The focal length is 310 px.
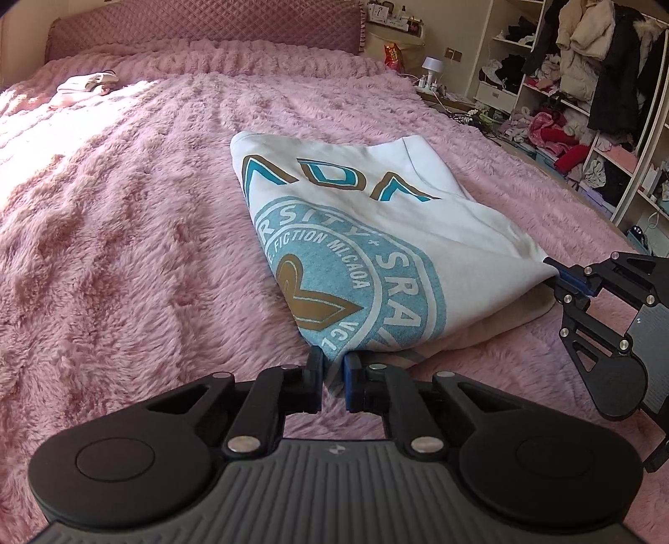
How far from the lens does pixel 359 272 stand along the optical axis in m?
0.18

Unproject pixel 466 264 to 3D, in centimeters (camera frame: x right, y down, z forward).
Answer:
(9.0, -1.0, 20.2)

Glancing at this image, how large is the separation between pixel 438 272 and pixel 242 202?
0.20 metres

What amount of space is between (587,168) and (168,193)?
219.1 cm

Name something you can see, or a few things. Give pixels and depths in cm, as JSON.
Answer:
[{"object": "half-folded white sweatshirt", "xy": [376, 226], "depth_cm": 23.8}, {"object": "pink bed", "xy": [125, 260], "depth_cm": 21.0}]

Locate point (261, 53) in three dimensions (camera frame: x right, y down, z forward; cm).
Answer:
(-35.6, -107.6, 117.3)

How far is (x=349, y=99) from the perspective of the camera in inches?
33.31

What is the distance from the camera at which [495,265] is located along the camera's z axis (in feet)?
0.65

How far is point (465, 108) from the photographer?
1335 mm

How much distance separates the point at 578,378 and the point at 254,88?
1.04 m

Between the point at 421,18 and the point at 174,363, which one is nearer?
the point at 174,363

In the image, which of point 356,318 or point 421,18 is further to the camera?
point 421,18

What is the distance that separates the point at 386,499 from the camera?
0.05 m

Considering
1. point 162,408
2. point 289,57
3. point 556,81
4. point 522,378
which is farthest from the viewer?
point 556,81

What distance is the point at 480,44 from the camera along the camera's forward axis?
1.87 metres

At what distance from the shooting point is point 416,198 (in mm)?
298

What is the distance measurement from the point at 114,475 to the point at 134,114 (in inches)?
29.28

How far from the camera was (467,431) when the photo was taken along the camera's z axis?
0.07m
